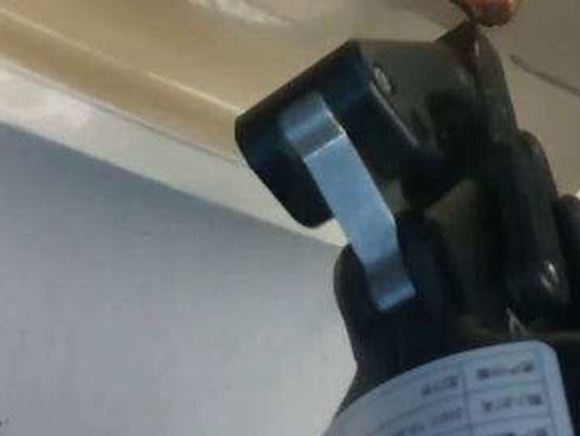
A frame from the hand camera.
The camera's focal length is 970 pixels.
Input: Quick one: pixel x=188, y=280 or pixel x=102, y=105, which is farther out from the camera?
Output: Pixel x=188, y=280.
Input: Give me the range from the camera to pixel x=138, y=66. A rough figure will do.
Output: 482mm.
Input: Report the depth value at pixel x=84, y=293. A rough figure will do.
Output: 511mm.
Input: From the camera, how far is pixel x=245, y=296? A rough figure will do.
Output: 535mm.
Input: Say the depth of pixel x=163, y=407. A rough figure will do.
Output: 539mm.
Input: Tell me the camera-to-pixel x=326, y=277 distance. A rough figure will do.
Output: 544mm.
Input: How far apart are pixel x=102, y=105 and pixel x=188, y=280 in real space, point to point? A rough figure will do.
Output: 191mm.
